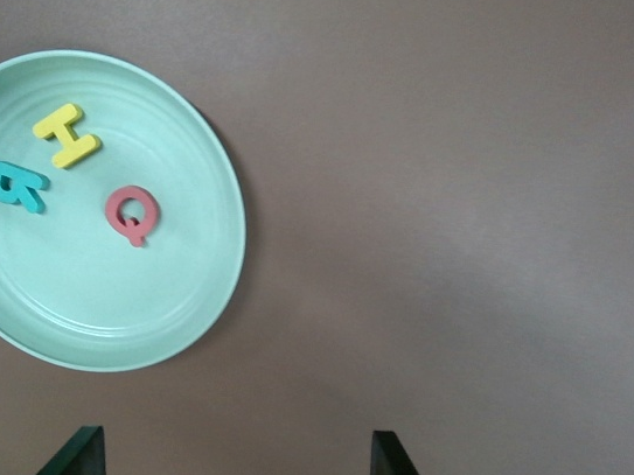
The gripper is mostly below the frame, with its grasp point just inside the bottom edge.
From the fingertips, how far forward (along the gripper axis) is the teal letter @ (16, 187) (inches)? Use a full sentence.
Along where the gripper points, the separation between its tips and the teal letter @ (16, 187) is 5.2 in.
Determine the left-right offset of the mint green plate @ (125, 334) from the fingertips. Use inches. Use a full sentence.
The side-to-side move that centers the gripper on the mint green plate @ (125, 334) is 3.5 in to the left.
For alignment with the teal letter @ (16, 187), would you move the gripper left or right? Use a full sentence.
Relative to the end effector, the teal letter @ (16, 187) falls on the left.
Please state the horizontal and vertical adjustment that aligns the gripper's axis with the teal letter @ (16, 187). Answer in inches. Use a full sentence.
The sideways and vertical offset from the gripper's axis to the teal letter @ (16, 187) is 5.9 in to the left and 4.4 in up.
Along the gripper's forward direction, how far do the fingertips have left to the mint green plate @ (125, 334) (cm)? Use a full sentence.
Along the gripper's pointing direction, the mint green plate @ (125, 334) lies ahead of the fingertips by 15.3 cm.
